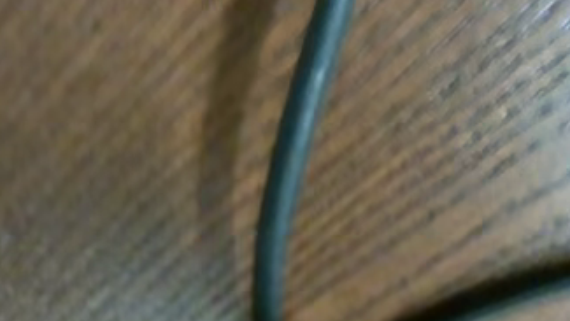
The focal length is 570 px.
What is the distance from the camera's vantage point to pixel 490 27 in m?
0.07

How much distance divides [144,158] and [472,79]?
0.05 meters

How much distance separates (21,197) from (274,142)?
0.126 feet

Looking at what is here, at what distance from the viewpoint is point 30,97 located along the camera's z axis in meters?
0.08

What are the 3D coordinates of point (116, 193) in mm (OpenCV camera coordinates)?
(-24, 5, 83)

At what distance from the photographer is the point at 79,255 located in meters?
0.09

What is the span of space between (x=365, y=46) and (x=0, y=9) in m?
0.05

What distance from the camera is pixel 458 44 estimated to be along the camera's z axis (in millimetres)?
73

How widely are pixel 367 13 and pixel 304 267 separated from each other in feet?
0.12

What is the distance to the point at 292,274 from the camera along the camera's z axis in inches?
3.38

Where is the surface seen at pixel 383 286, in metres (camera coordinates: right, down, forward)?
(0.015, 0.019, 0.085)

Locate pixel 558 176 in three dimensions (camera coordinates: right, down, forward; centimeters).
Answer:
(3.8, 0.2, 7.7)

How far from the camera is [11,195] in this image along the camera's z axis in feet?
0.28

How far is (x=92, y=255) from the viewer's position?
0.09 meters

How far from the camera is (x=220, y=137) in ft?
0.26

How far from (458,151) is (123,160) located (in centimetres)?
4.7

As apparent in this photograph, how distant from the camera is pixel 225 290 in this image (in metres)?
0.09
